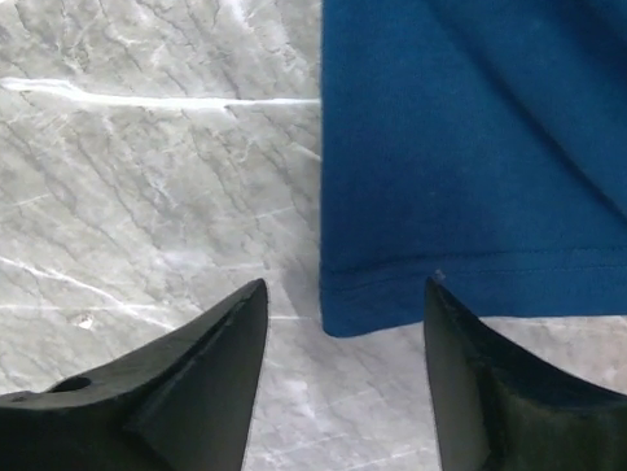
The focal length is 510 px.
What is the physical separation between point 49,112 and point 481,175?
119 mm

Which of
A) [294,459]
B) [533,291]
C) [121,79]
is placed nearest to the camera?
[121,79]

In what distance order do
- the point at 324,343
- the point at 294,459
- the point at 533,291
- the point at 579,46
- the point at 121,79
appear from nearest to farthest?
1. the point at 579,46
2. the point at 121,79
3. the point at 533,291
4. the point at 324,343
5. the point at 294,459

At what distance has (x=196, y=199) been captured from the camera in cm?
15.4

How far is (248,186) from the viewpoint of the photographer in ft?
0.493

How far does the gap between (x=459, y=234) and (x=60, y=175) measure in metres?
0.118

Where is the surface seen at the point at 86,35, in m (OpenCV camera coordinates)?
(-0.056, -0.050, 0.131)

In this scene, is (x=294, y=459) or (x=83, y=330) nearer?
(x=83, y=330)

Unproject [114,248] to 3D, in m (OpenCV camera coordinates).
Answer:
(-0.062, 0.004, 0.166)

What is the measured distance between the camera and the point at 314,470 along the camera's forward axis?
22.5cm

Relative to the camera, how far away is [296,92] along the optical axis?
0.439ft

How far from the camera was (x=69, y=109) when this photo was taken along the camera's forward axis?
5.59 inches

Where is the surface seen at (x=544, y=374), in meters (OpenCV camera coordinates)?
(0.037, 0.022, 0.079)

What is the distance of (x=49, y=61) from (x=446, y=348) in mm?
120

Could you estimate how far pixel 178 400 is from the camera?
79 mm

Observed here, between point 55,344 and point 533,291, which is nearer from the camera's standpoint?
point 533,291

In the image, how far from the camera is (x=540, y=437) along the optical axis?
0.046 meters

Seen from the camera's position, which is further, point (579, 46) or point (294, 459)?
point (294, 459)

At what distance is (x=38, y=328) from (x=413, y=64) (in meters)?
0.157

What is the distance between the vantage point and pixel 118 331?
0.610ft

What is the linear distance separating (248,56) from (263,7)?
0.013 m

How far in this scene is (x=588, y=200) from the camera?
14.1 cm

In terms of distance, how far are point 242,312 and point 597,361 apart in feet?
0.451
